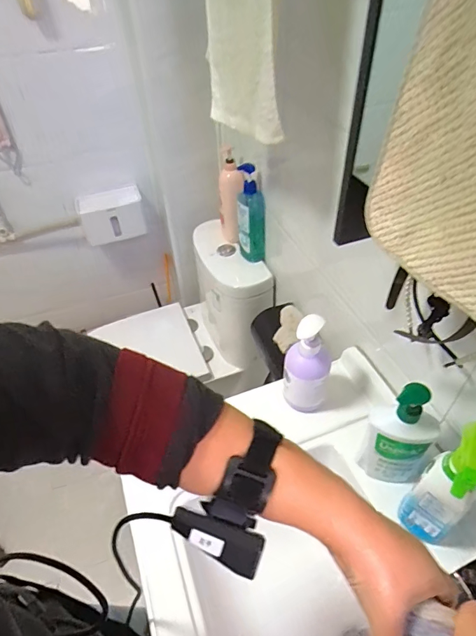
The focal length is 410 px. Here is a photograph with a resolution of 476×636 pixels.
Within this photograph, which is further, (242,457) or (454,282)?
(454,282)

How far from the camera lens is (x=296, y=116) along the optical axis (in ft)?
3.155

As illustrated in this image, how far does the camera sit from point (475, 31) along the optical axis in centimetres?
27.8

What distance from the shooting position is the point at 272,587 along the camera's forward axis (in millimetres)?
601

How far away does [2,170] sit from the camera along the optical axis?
3.876 feet

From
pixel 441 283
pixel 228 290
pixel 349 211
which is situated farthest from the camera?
pixel 228 290

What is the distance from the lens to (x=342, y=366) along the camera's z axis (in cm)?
77.6

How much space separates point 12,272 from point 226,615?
126.5 cm

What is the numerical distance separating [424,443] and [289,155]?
775mm

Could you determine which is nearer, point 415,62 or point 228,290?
point 415,62

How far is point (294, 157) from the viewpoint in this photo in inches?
41.26

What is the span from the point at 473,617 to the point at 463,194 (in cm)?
31.3

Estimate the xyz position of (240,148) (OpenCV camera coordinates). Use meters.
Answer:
(0.007, -0.439, 1.053)

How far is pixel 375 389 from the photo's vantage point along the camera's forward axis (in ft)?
2.416

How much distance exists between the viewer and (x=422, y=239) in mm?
372

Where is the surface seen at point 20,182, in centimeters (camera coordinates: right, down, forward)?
(-64.8, -40.3, 121.2)

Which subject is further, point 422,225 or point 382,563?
point 422,225

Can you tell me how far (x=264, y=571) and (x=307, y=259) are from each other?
81.4 centimetres

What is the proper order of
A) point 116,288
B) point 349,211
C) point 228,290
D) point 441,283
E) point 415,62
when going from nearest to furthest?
1. point 415,62
2. point 441,283
3. point 349,211
4. point 228,290
5. point 116,288

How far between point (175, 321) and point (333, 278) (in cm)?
54.6

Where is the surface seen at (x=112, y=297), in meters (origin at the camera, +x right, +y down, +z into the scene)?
(-0.506, -0.081, 1.634)

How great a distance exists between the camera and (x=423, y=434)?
54.3cm

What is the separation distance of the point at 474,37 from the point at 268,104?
0.348 metres
